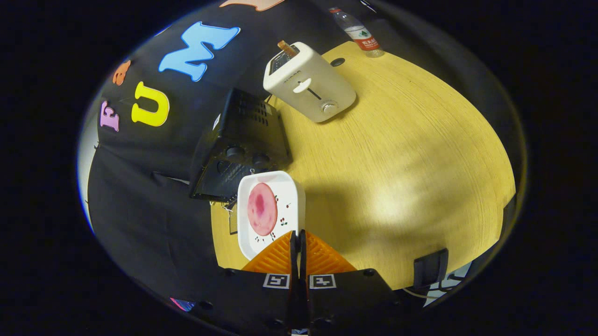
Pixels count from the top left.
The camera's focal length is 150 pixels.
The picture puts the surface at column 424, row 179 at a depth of 13.5 centimetres.
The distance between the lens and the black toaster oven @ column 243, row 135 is 21.1 centimetres.
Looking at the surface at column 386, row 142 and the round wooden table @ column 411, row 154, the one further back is the surface at column 386, row 142.
